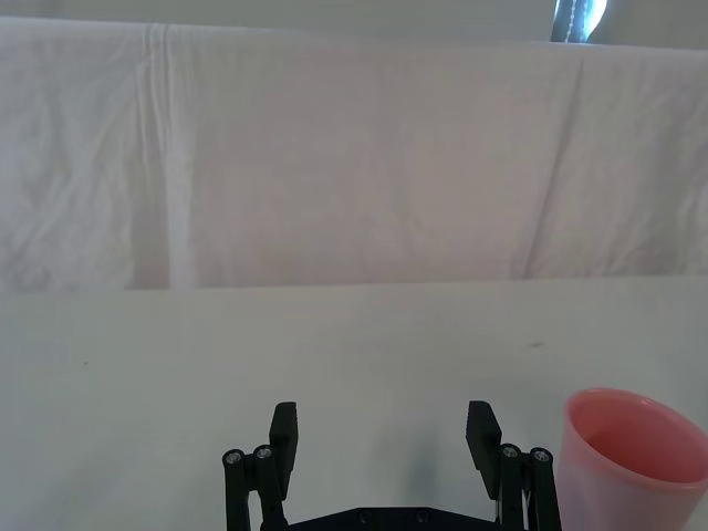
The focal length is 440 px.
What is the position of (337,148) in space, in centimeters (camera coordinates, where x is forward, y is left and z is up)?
(55.3, 2.5, 14.7)

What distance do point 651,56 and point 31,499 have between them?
0.78 m

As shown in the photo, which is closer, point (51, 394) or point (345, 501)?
point (345, 501)

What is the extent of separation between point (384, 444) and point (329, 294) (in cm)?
24.6

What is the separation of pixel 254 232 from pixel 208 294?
4.05 inches

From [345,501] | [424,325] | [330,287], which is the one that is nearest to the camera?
[345,501]

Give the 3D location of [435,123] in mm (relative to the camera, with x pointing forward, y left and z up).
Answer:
(554, -98, 180)

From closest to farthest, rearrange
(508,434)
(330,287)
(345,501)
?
(345,501), (508,434), (330,287)

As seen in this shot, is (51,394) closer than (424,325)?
Yes

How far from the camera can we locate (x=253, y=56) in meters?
0.49

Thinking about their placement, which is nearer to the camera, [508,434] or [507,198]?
[508,434]

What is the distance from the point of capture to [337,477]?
1.026 feet

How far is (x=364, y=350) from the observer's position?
0.45 metres

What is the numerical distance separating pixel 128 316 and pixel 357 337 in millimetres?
260

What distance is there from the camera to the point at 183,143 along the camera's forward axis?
0.53m

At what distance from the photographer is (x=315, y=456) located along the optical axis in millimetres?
330

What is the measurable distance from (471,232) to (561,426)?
0.33m

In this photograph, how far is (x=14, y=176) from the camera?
519 mm

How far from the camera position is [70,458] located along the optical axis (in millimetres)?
319

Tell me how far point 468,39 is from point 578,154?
222mm

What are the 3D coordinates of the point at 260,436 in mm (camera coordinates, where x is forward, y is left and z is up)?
(343, 76, -134)

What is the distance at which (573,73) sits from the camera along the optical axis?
550mm

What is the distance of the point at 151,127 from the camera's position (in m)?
0.52
